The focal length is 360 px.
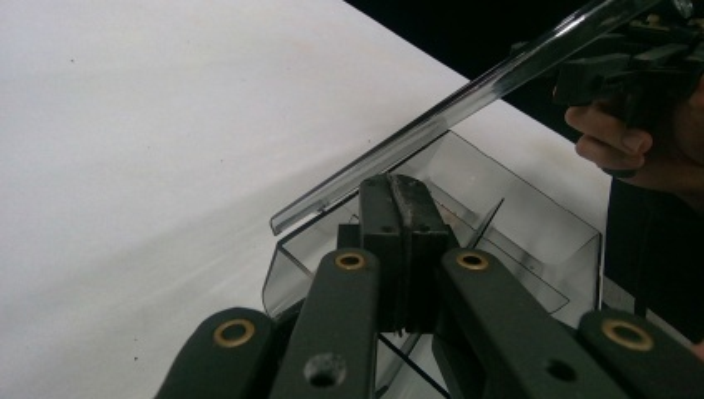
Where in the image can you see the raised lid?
(432,120)

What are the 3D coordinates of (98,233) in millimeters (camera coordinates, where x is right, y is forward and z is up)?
(-111, 157, -15)

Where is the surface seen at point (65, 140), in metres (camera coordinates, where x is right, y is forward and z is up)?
(-0.150, 0.188, 0.031)

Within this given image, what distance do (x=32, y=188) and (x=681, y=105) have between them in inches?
14.52

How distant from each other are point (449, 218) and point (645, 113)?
15.2 centimetres

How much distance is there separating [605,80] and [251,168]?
0.218m

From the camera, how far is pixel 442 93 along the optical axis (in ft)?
1.493

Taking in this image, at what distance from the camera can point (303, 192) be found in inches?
8.92

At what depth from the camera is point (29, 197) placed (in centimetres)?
15.8

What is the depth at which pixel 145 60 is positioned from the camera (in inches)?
10.54

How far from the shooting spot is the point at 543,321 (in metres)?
0.046

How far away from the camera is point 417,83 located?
448 mm

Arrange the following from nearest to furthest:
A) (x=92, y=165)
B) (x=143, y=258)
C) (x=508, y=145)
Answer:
(x=143, y=258)
(x=92, y=165)
(x=508, y=145)

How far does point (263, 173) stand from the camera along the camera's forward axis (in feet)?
0.738

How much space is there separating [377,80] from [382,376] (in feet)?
1.130

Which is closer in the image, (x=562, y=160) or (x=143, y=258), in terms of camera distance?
(x=143, y=258)

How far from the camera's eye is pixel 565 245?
252 mm

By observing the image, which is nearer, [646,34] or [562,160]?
[646,34]
